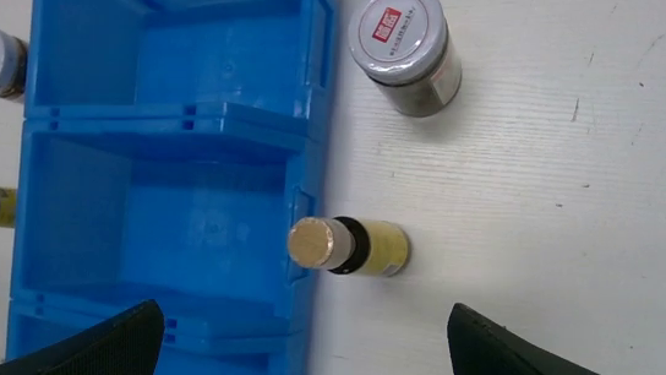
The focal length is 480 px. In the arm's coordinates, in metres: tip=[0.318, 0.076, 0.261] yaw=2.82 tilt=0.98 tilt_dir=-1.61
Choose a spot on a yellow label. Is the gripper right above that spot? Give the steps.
Yellow label: at (7, 195)
Going straight down, the gripper lands at: (437, 289)
Offset right in the image ≈ -0.372 m
Offset up in the image ≈ 0.081 m
Image right, in the arm's axes = (cos(yaw), sin(yaw)) = (cos(2.82), sin(2.82)) = (-0.949, 0.316)
Image up, in the arm's axes = (-sin(yaw), cos(yaw)) = (-0.316, -0.949)
Move = offset right × image right + offset up × image up = -0.372 × (-0.949, 0.316) + 0.081 × (-0.316, -0.949) = (0.327, -0.194) m
Target = tip + move = (0.318, 0.076) + (0.327, -0.194) = (0.645, -0.118) m
Distance to move = √(0.327² + (-0.194)²) = 0.380 m
Lined up (within 0.02 m)? 0.380 ≥ 0.02, so no
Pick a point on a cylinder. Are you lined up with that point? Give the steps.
Cylinder: at (402, 47)
Going straight down, the gripper lands at: (437, 289)
Offset right in the image ≈ -0.004 m
Offset up in the image ≈ 0.152 m
Image right, in the arm's axes = (cos(yaw), sin(yaw)) = (cos(2.82), sin(2.82)) = (-0.949, 0.316)
Image up, in the arm's axes = (-sin(yaw), cos(yaw)) = (-0.316, -0.949)
Move = offset right × image right + offset up × image up = -0.004 × (-0.949, 0.316) + 0.152 × (-0.316, -0.949) = (-0.044, -0.146) m
Target = tip + move = (0.318, 0.076) + (-0.044, -0.146) = (0.274, -0.070) m
Distance to move = √((-0.044)² + (-0.146)²) = 0.152 m
Lined up (within 0.02 m)? 0.152 ≥ 0.02, so no
